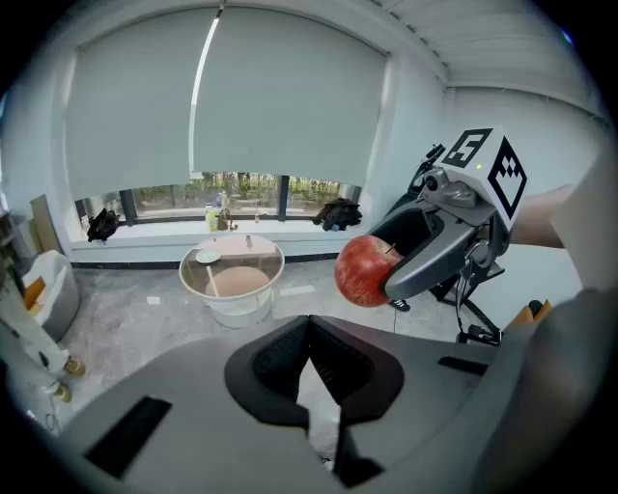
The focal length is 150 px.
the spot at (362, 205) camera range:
1.9 m.
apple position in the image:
(365, 270)
